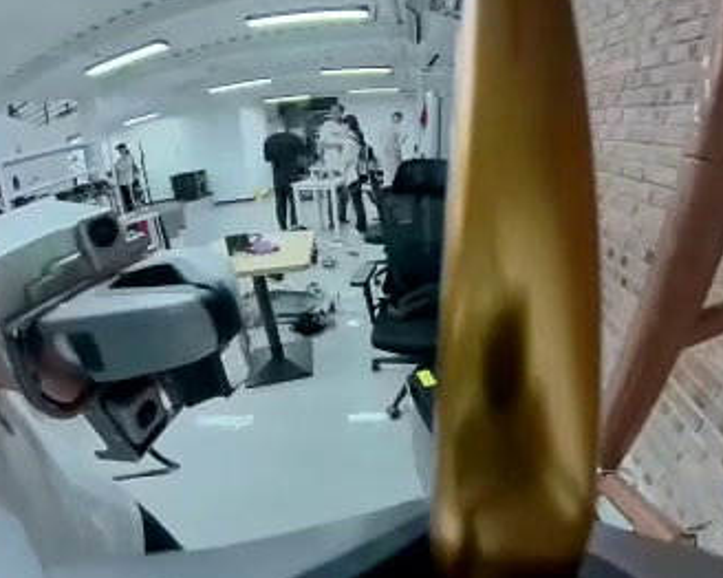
Can you see the pole? Yes or no?

Yes.

Between the spot at x=267, y=495 and the spot at x=371, y=418, what's the distance? (in m) Answer in a sentence.

Taking depth into account, the spot at x=267, y=495 and the spot at x=371, y=418 are 0.6 meters apart.

